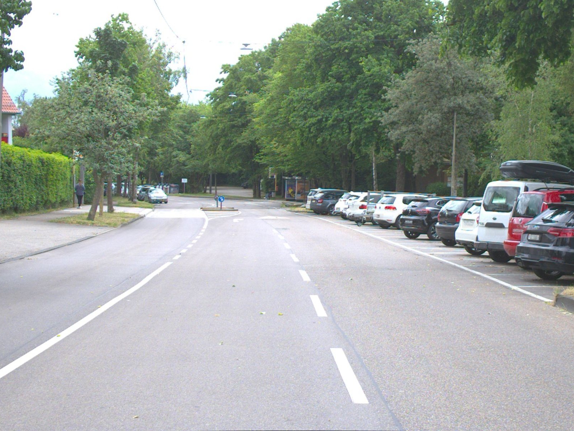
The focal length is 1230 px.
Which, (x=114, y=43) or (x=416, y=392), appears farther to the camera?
(x=114, y=43)

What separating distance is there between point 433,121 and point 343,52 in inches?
570

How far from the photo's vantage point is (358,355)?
11.1 m

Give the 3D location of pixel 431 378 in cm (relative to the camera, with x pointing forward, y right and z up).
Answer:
(987, 116, -130)

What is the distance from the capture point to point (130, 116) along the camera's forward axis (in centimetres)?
4992

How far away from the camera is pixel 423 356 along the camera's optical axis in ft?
36.6

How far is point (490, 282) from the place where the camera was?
20.2 m

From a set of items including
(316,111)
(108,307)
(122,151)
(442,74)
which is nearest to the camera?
(108,307)

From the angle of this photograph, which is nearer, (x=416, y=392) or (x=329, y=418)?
(x=329, y=418)

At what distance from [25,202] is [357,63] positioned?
989 inches

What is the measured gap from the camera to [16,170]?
49.9 m

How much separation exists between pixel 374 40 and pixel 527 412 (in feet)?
206

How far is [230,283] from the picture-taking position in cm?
1963

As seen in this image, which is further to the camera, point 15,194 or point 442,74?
point 442,74

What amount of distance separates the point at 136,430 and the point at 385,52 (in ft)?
211

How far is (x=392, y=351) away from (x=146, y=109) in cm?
4377

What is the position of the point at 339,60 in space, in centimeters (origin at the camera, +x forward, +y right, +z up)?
(7327, 313, 915)

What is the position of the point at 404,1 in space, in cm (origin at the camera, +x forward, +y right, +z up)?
(7074, 679, 1221)

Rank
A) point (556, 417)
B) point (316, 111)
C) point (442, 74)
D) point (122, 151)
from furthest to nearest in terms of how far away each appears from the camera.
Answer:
point (316, 111)
point (442, 74)
point (122, 151)
point (556, 417)

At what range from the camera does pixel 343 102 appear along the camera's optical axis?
71.9 m

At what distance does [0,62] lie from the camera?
23446 mm

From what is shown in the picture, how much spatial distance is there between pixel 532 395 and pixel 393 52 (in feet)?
206

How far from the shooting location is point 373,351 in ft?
37.4
